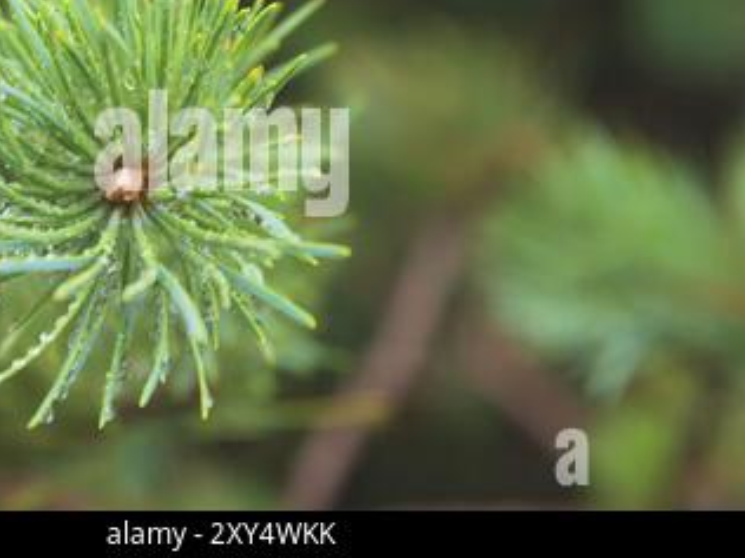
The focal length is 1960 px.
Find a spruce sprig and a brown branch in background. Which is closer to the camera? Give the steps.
Spruce sprig: at (50, 147), depth ≈ 19.3 cm
Brown branch in background: at (385, 361), depth ≈ 36.5 cm
Compare the depths: 19.3 < 36.5
Closer to the camera: spruce sprig
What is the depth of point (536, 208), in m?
0.33
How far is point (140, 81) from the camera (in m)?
0.19
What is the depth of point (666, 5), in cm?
42.4
